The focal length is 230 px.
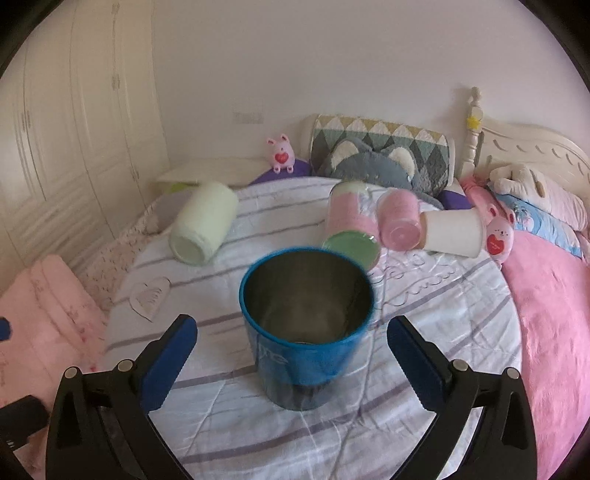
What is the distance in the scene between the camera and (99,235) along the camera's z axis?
51.60 inches

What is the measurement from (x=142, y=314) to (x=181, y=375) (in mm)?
97

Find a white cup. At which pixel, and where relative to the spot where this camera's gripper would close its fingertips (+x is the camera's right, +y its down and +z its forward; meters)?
[453,233], offset (0.215, -0.062, 0.116)

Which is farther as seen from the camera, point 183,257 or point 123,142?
point 123,142

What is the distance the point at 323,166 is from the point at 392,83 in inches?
23.71

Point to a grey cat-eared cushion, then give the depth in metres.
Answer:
[372, 163], 0.832 metres

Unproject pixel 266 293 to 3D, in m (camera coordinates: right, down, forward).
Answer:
(-0.015, 0.024, 0.131)

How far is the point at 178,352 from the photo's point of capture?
8.6 cm

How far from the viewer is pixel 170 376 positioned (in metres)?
0.07

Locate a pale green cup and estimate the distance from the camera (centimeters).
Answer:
(205, 229), 26.4 centimeters

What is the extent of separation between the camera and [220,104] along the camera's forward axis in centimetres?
127.8

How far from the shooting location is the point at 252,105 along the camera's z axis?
3.965ft

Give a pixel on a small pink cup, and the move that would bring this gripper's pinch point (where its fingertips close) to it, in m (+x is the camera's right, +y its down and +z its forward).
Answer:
[400,223], offset (0.138, -0.073, 0.136)

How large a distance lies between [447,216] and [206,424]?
353 mm

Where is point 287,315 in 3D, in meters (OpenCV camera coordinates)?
(-0.003, 0.041, 0.146)

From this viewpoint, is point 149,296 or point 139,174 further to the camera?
point 139,174

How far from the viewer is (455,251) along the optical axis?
25.7 cm

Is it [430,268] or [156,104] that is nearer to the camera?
[430,268]

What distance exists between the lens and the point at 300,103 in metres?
1.10

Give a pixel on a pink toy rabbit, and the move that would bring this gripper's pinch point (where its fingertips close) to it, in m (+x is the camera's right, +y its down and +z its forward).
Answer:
(282, 155), offset (-0.037, -0.450, 0.782)

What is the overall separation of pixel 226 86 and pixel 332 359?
164.2 centimetres

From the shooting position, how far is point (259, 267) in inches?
4.75
